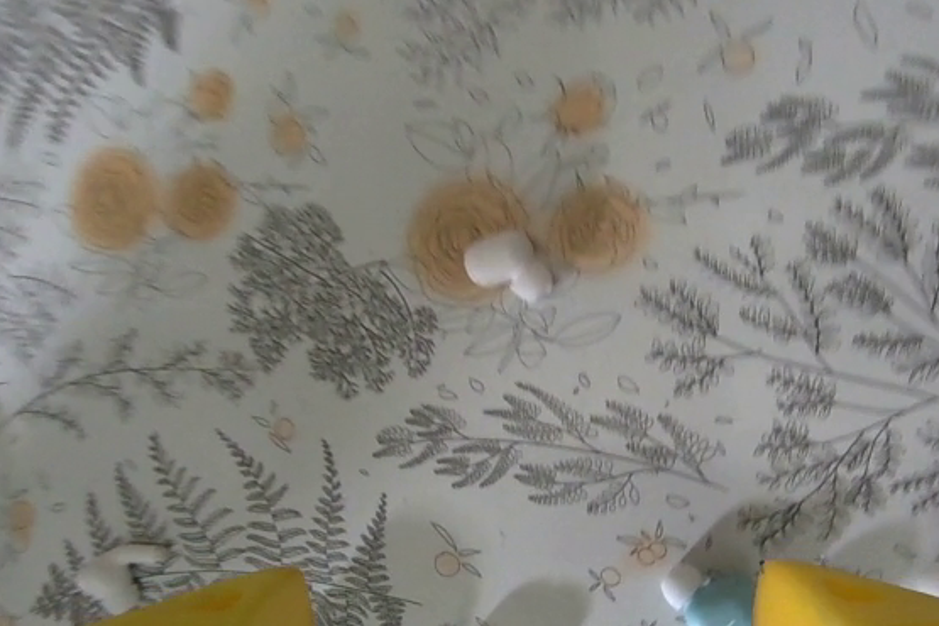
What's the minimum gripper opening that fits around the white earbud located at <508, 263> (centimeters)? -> 1.8 cm.
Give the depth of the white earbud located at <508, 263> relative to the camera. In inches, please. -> 7.8 in.
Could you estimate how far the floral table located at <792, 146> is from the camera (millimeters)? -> 189 mm.
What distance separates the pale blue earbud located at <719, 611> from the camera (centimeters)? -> 17.6 cm.
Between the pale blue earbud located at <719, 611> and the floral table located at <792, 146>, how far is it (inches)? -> 5.2 in.
